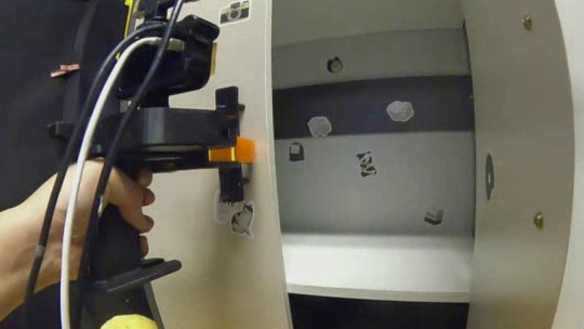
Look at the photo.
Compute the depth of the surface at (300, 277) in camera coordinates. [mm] ~437 mm
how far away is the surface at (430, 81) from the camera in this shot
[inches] ~23.2 in
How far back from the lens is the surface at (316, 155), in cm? ~69.1 cm
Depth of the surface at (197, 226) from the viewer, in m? ~0.434 m
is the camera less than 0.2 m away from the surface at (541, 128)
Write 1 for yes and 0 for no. 1
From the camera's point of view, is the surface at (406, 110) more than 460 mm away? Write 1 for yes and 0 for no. 1
